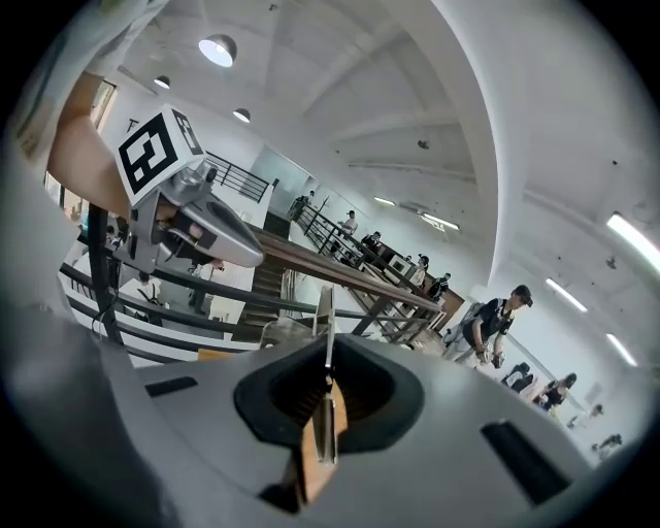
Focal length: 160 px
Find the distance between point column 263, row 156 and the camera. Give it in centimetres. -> 455.0
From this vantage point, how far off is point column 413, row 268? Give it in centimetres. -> 259.2
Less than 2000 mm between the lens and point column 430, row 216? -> no
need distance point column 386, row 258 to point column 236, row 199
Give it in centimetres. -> 512.0
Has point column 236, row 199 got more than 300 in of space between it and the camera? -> no
